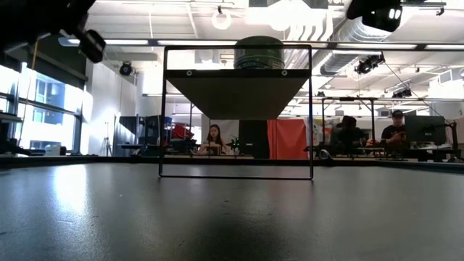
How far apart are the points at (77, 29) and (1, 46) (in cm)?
12.8
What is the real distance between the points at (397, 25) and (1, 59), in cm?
62.0
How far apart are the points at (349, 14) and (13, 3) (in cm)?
45.4
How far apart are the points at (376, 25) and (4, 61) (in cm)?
59.8
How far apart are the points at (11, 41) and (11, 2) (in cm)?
6.2
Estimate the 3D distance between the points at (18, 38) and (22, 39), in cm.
0.5
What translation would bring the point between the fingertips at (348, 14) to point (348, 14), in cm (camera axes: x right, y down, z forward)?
-0.1, 0.1, -0.2
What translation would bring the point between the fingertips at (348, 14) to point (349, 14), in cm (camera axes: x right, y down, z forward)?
0.0, 0.2, -0.2
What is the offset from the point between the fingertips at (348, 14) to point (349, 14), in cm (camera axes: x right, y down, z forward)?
-0.1, 0.1, -0.3
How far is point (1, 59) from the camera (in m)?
0.367
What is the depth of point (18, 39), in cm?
35.8
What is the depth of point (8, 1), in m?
0.326
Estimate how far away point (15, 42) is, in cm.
36.3
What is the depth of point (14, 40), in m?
0.358
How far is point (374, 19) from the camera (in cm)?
39.3
